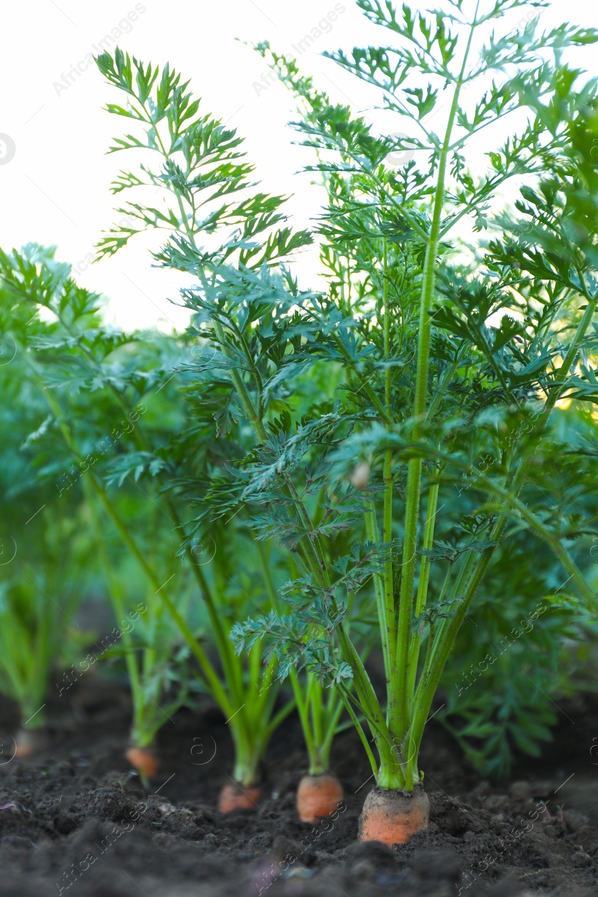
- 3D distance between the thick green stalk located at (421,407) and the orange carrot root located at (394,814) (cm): 22
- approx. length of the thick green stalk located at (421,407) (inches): 15
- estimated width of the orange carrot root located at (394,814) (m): 0.04
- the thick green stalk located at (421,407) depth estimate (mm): 440
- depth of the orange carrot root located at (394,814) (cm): 46
